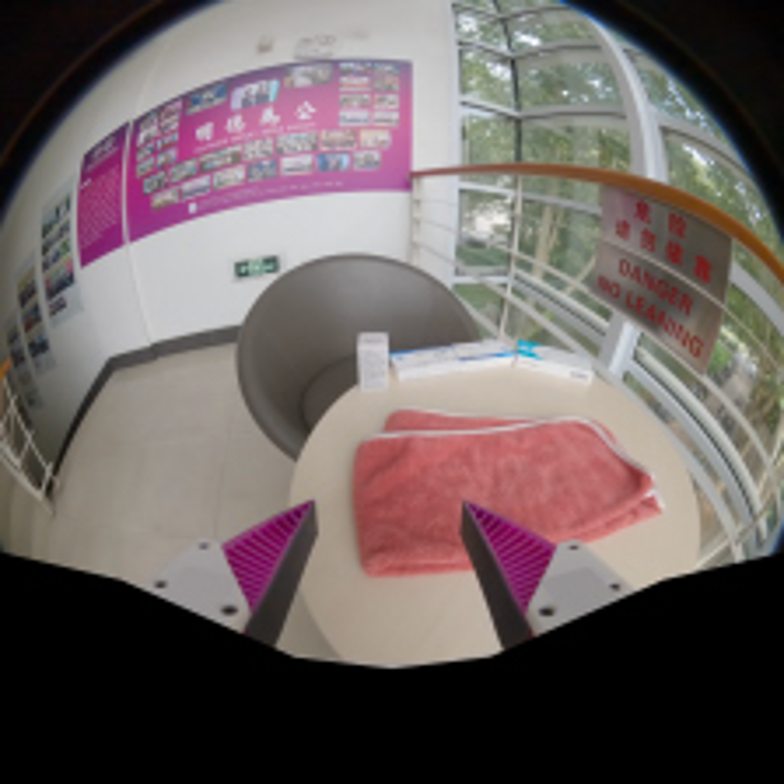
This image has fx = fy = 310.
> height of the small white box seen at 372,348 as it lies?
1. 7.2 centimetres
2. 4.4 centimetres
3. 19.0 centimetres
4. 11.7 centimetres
1.
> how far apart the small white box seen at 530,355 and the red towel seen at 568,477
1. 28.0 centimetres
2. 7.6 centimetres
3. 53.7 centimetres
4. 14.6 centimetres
1.
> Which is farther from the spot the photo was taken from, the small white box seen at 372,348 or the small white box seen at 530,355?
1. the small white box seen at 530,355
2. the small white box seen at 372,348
1.
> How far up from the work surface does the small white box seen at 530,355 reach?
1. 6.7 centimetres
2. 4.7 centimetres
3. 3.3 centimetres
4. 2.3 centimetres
4.
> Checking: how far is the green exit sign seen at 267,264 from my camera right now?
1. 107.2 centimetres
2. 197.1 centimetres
2.
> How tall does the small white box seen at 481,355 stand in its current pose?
2.0 centimetres
